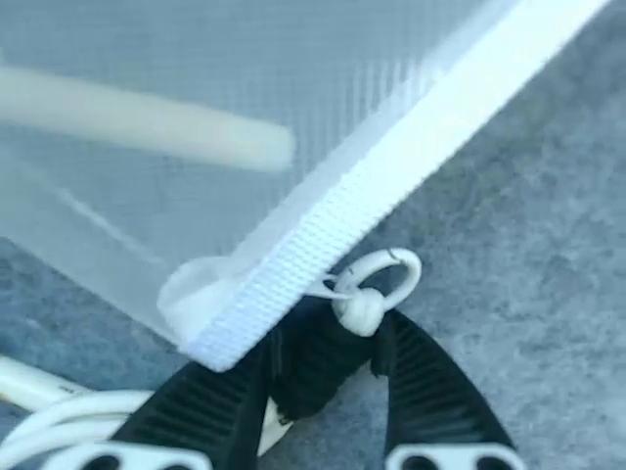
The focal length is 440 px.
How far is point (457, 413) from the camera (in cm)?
8.6
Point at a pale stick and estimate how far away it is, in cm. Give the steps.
Location: (147, 123)
Edge pixels: (137, 148), (149, 94)
Apparent span = √((149 - 137)² + (148 - 94)²) = 55 px
True span ≈ 1.3 cm
Distance = focal length · true span / apparent span = 440 · 1.3 / 55 = 10.4 cm
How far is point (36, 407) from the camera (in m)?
0.12
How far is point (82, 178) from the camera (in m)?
0.11
